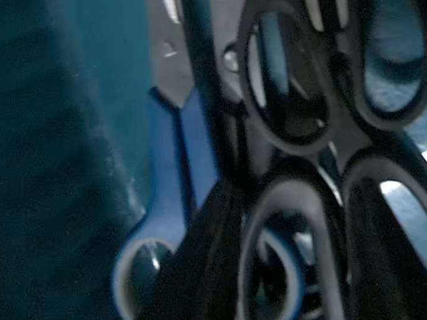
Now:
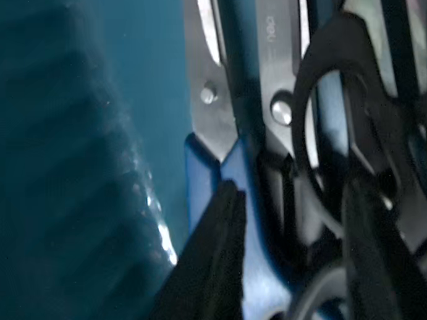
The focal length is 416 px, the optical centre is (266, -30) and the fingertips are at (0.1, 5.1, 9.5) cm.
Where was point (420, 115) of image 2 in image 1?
[342, 46]
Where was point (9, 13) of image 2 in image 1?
out of view
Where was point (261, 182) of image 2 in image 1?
[216, 125]
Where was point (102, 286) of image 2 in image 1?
[72, 243]
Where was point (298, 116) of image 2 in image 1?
[243, 56]
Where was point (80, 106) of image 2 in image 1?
[51, 77]
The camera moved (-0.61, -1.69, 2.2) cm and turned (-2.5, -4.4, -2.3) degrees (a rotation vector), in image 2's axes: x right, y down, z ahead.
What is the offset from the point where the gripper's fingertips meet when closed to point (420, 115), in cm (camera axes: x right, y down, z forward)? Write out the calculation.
Match in image 1: (342, 46)
Lens distortion: small
With the camera's turn undone = (342, 46) rotated by (2.5, 4.4, 2.3) degrees = (372, 32)
Parallax in y = 32 − 115 = -83 px
Pixels from centre = 32 − (-30) = 62 px
Depth = (focal length × move down − pixels from centre × move ahead) ÷ parallax = (416 × (-1.69) − 62 × 2.2) ÷ (-83) = (-703.04 − 136.4) ÷ (-83) = -839.44 ÷ (-83) = 10.1 cm
Right of the camera ≈ 3.7 cm
Down from the camera ≈ 3.3 cm
From the fingertips = (right, down, depth) − fingertips = (3.7, 3.3, 10.1) − (0.1, 5.1, 9.5) = (3.6, -1.8, 0.6) cm
Would closing now pinch that exact spot? maybe
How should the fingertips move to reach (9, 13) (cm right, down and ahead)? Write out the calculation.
Match in image 1: out of view, so can't triangulate
Depth by eye ≈ 13.4 cm
Right of the camera = (x − centre x) × depth ÷ focal length = (9 − 266) × 13.4 ÷ 416 = -8.3 cm
Down from the camera = (y − centre y) × depth ÷ focal length = (13 − (-30)) × 13.4 ÷ 416 = 1.4 cm
From the fingertips = (right, down, depth) − fingertips = (-8.3, 1.4, 13.4) − (0.1, 5.1, 9.5) = (-8.4, -3.7, 3.9) cm
Would closing now pinch that exact spot? no
